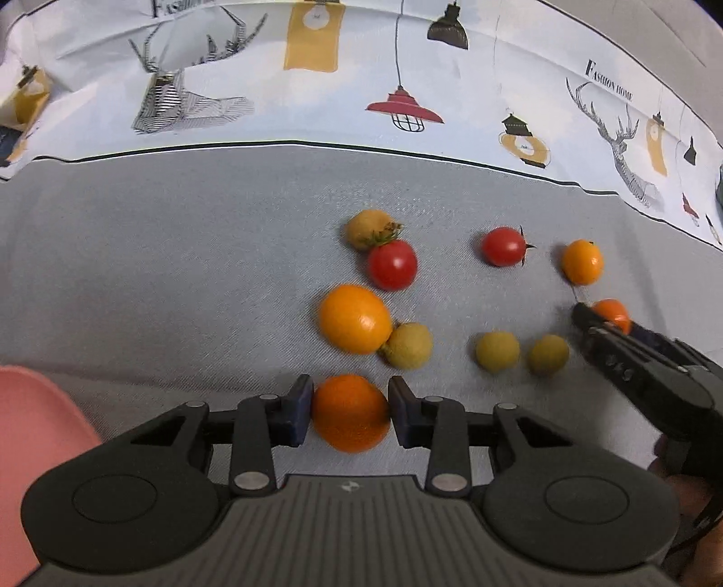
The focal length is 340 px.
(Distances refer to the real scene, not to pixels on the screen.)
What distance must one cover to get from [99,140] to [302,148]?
20.8 cm

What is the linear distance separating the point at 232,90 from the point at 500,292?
308mm

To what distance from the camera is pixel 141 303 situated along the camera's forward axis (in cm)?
18.0

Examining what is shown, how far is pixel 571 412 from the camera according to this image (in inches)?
7.47

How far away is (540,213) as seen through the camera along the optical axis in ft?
0.870

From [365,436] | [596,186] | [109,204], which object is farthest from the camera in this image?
[596,186]

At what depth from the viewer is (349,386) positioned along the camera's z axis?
0.432ft

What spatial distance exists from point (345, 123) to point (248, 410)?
0.265 metres

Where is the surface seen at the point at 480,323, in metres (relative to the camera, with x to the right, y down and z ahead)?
(0.083, 0.014, 0.209)

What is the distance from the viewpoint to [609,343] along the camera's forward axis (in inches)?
5.84

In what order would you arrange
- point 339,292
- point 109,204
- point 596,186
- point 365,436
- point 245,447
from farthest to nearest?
point 596,186 > point 109,204 > point 339,292 > point 365,436 > point 245,447

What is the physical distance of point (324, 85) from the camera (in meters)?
0.289

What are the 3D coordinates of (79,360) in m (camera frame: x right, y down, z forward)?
(-0.171, 0.037, 0.156)

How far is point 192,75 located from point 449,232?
0.297 m

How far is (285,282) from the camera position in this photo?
0.201 meters

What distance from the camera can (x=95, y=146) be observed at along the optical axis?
0.225 metres

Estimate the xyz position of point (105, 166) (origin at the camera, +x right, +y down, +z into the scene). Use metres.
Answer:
(-0.219, -0.120, 0.219)

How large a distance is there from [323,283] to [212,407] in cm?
9.8

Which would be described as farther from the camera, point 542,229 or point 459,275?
point 542,229

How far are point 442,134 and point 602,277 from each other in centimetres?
20.4

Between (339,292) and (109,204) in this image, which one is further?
(109,204)

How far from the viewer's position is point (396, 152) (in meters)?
0.266

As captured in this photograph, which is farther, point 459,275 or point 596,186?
point 596,186
